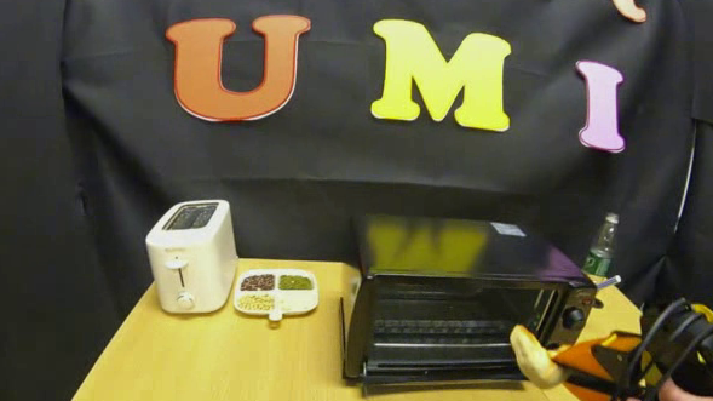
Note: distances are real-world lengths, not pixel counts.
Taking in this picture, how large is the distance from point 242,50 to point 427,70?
1.305 ft

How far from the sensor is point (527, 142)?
87.1 centimetres

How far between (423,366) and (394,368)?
0.136 feet

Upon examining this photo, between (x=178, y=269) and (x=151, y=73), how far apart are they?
1.681 feet

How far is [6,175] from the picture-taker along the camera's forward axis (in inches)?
19.90

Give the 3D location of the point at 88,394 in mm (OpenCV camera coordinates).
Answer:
(-347, 261, 348)

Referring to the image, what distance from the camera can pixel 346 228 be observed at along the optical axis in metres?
0.865

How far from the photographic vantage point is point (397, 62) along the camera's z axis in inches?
31.98

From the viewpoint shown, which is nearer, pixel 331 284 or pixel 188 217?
pixel 188 217

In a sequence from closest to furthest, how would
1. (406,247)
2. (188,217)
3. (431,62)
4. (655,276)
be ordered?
(406,247)
(188,217)
(431,62)
(655,276)

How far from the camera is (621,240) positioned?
943 millimetres

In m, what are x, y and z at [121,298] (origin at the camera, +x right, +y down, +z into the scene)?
(-0.582, 0.246, 0.800)

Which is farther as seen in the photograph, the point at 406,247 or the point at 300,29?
the point at 300,29

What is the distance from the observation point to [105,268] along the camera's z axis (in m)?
0.761

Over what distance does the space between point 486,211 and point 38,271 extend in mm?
1004

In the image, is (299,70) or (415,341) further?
(299,70)

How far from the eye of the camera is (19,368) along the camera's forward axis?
0.477 metres

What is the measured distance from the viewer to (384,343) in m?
0.475

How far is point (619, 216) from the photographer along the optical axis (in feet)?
3.044

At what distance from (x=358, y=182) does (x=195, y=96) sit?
41.5 cm

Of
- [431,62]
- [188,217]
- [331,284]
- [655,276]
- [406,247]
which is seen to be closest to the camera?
[406,247]

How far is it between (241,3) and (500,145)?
683 millimetres

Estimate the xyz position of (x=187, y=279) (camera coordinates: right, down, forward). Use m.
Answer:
(-0.263, 0.129, 0.546)
